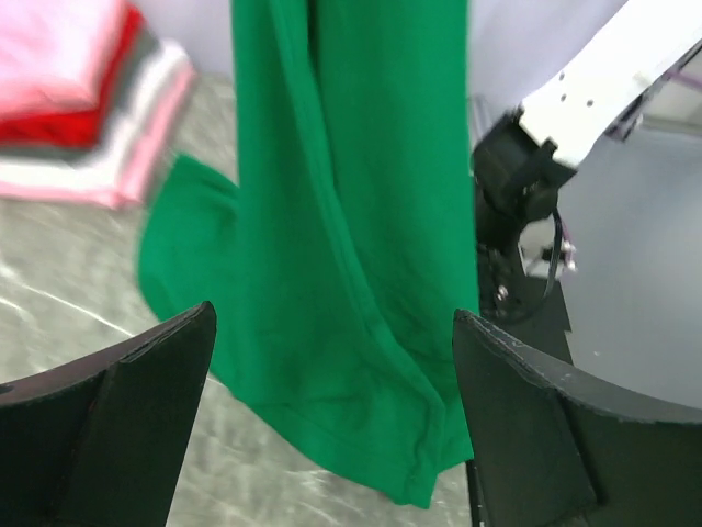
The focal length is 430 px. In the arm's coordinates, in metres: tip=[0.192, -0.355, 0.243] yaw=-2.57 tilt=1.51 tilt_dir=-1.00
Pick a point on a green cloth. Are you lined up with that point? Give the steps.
Green cloth: pixel (342, 383)
Spot straight below the gripper: (302, 462)
Error right in the picture ≈ 0.028 m
Error up in the picture ≈ 0.056 m
Picture right, in the arm's axes = (cos(yaw), sin(yaw)) = (cos(-2.57), sin(-2.57)) = (-0.841, -0.541)
Picture up, in the arm's axes = (-sin(yaw), cos(yaw)) = (0.541, -0.841)
Move = error right × picture right + error up × picture up = 0.028 × (-0.841, -0.541) + 0.056 × (0.541, -0.841) = (0.007, -0.062) m
Goal = tip + move = (0.192, -0.355) + (0.007, -0.062) = (0.199, -0.417) m
Distance to move = √(0.007² + (-0.062)²) = 0.062 m
Lined up (within 0.02 m)? 0.062 ≥ 0.02, so no
